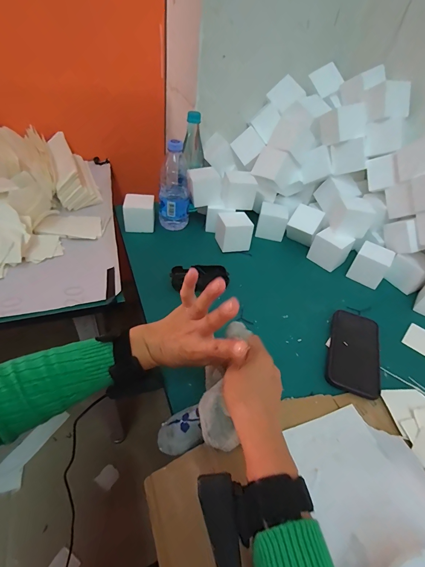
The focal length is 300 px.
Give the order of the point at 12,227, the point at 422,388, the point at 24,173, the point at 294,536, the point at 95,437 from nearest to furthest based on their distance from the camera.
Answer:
1. the point at 294,536
2. the point at 422,388
3. the point at 12,227
4. the point at 24,173
5. the point at 95,437

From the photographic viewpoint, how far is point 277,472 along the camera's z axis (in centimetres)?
25.2

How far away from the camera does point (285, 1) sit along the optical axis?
2.083 feet

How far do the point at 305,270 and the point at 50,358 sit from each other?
532 mm

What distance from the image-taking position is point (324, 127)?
0.667 m

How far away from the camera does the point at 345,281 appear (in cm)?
65.7

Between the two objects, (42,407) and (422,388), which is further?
(422,388)

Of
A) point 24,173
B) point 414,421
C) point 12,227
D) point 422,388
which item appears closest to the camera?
point 414,421

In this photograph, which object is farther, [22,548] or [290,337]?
[22,548]

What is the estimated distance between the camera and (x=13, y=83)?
104.8 centimetres

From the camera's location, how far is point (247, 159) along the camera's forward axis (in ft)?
2.371

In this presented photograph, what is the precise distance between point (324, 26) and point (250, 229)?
0.490m

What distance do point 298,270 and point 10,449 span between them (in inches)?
43.91

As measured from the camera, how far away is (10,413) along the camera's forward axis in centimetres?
31.6

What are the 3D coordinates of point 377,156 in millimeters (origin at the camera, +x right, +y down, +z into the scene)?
(354, -272, 639)

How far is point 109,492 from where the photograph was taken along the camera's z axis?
0.978 meters

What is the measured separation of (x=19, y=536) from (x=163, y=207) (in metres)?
1.034

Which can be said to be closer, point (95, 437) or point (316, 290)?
point (316, 290)

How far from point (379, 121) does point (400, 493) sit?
64.8 cm

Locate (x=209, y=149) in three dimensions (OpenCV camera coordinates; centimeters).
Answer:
(-0.7, -34.4, 76.5)

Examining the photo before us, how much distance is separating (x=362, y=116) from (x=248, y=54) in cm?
29.7

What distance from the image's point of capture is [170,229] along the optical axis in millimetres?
736

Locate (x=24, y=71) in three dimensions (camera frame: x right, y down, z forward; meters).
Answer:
(-0.653, -0.734, 1.032)
